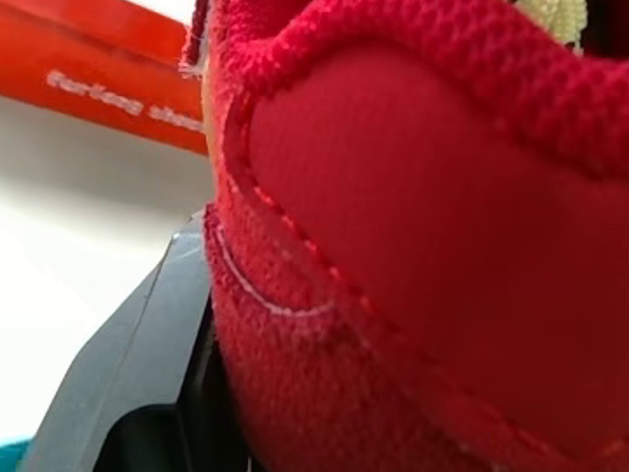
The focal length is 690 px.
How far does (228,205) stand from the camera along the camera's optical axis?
0.200 feet

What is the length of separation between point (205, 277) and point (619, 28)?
5.3 centimetres

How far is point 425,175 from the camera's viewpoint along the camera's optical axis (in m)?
0.05

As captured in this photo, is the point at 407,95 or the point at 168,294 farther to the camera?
the point at 168,294

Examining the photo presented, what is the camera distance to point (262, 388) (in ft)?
0.21

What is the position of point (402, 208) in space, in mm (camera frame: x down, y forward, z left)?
(-2, 52, -7)

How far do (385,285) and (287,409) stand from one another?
0.02 metres

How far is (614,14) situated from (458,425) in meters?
0.05

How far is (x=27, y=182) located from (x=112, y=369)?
331 millimetres

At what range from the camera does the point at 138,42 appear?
40.9 centimetres

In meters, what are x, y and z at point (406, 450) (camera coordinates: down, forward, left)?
(0.018, 0.058, -0.008)

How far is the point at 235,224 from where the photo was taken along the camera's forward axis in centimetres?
6.1

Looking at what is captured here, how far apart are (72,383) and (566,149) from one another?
4.9cm

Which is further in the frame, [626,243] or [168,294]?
[168,294]

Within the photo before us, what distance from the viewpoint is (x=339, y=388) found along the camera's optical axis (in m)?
0.06

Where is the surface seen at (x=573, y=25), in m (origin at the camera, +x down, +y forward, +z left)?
(-0.021, 0.066, -0.026)

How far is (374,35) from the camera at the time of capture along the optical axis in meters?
0.05

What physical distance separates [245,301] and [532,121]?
1.15 inches

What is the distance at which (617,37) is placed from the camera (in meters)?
0.07

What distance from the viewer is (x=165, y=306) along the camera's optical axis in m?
0.07

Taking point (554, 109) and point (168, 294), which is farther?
point (168, 294)
